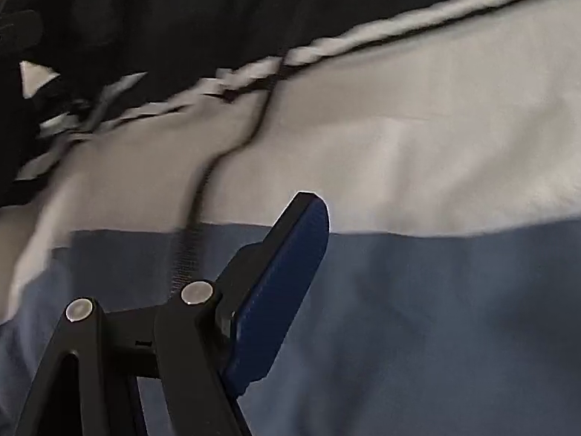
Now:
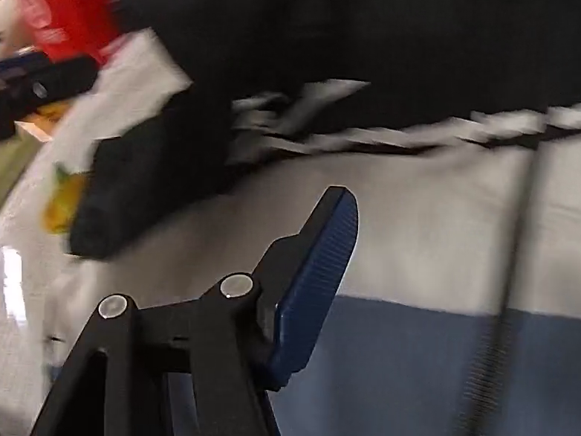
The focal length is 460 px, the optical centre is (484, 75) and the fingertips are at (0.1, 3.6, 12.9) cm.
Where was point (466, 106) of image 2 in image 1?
[215, 66]
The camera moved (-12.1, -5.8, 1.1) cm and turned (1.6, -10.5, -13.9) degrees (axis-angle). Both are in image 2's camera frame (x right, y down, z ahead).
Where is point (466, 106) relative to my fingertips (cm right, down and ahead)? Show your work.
Same point in image 1: (215, 66)
Lens distortion: too large to triangulate
Depth by eye ≈ 31.3 cm
Right of the camera = (x - centre x) * depth / focal length = (466 - 484) * 31.3 / 460 = -1.2 cm
Down from the camera = (y - centre y) * depth / focal length = (106 - 75) * 31.3 / 460 = 2.1 cm
Offset = (right, down, depth) - fingertips = (-1.2, 2.1, 31.3) - (0.1, 3.6, 12.9) = (-1.3, -1.5, 18.4) cm
Would closing now pinch that exact spot? no
